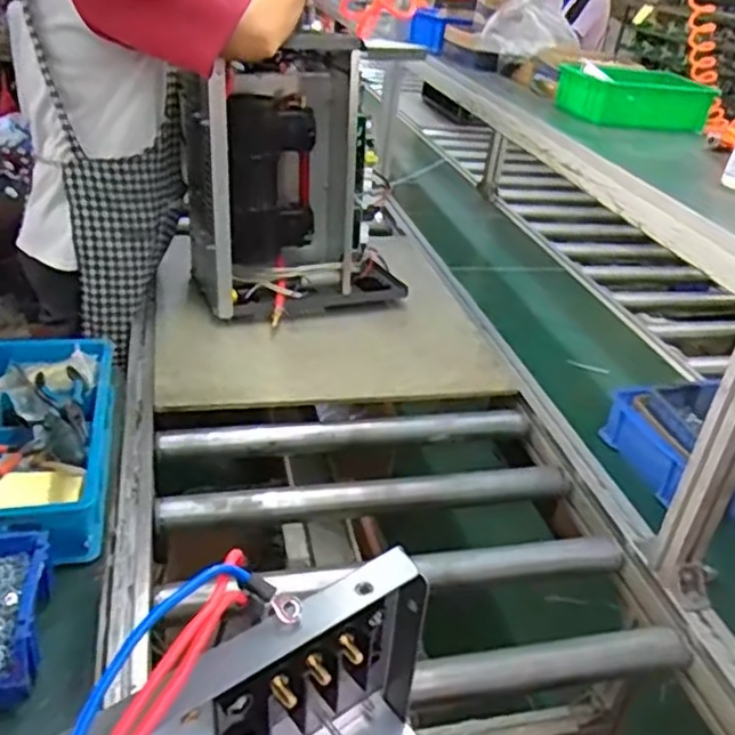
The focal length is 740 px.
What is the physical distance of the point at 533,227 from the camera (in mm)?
2136

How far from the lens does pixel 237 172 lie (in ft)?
4.148

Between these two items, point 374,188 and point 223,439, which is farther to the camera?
point 374,188

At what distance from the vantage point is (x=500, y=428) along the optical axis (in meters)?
1.239

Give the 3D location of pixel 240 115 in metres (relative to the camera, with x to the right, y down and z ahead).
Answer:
(-0.210, -0.416, 1.223)

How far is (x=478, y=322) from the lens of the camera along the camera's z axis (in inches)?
59.51

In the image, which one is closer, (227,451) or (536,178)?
(227,451)

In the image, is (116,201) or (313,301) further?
(313,301)

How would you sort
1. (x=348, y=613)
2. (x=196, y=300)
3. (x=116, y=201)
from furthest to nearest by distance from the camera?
1. (x=196, y=300)
2. (x=116, y=201)
3. (x=348, y=613)

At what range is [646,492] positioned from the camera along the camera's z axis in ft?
3.489

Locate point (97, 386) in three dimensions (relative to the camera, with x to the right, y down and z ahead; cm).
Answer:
(-36.3, 2.5, 99.7)

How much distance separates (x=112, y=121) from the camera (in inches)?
47.61

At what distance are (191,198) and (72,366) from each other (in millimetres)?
520

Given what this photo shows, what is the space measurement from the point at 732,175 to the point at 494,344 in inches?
21.21

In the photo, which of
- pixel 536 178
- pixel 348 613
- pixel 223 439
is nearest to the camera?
pixel 348 613

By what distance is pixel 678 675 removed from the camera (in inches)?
33.77

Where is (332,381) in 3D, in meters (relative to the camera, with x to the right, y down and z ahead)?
(-0.061, 0.025, 1.297)

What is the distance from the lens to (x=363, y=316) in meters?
1.482

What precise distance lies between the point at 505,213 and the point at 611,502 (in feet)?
4.386

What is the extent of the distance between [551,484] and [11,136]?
165.0 centimetres

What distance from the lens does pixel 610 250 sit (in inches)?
79.43

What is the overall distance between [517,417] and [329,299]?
1.429ft

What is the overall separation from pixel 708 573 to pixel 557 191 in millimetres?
1427
